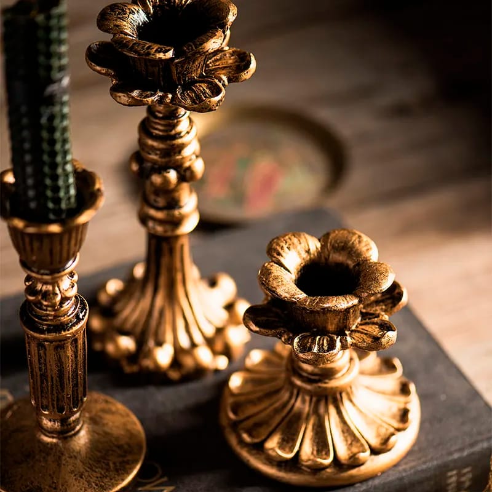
**Question:** Estimate the physical length of the ornate base at <320, 417> from the picture.
**Answer:** Best guess, 81 millimeters.

**Question:** How much is the width of the gold petal at <317, 438>?
**Answer:** roughly 11 millimeters

**Question:** Estimate how far the blurred gold plate at <265, 162> lies from the round footed base at <329, 473> in the physical scene.
**Answer:** Roughly 295 millimeters.

**Question:** Give me the width of the ornate brass candle holder at <322, 366>, please.
**Answer:** Probably around 69 millimeters.

**Question:** What does the ornate brass candle holder at <322, 366> measure lengthwise?
**Answer:** Estimated 103 millimeters.

**Question:** I need to know which of the ribbed column at <57, 367> and the blurred gold plate at <265, 162> is farther from the camera.
**Answer:** The blurred gold plate is further.

**Question:** Can I get the width of the ribbed column at <57, 367>?
**Answer:** About 22 millimeters.

